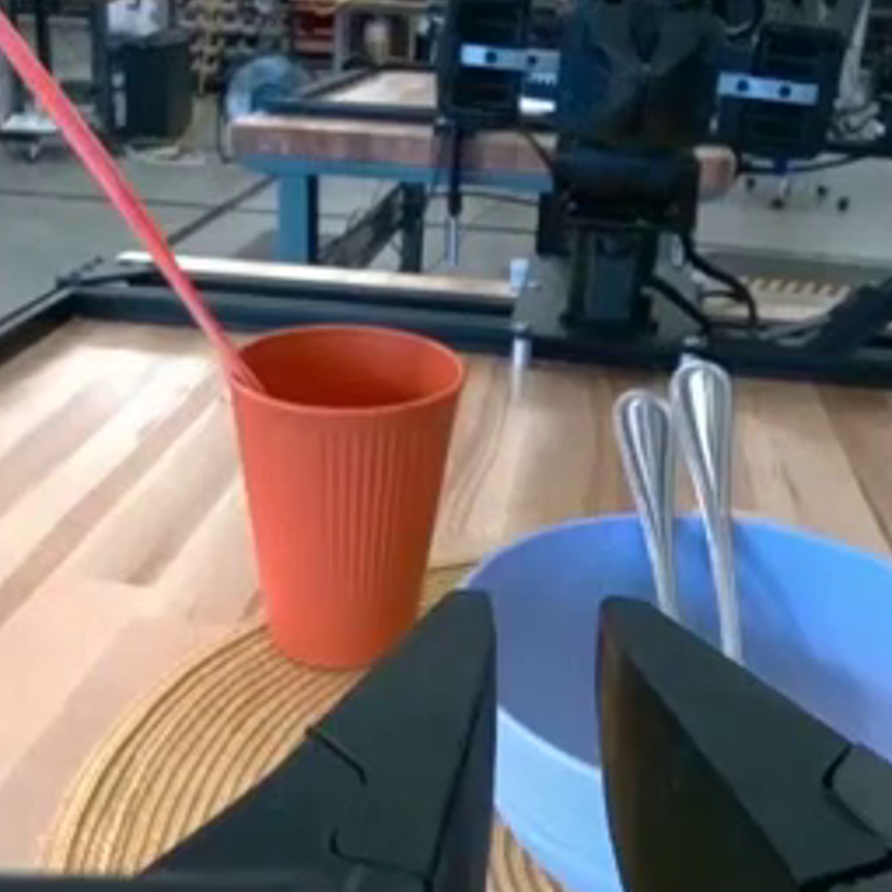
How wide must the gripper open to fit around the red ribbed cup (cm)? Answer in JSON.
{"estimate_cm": 6.7}

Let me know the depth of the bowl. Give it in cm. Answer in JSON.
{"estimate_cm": 35.6}

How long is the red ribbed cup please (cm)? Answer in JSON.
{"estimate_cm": 12.8}

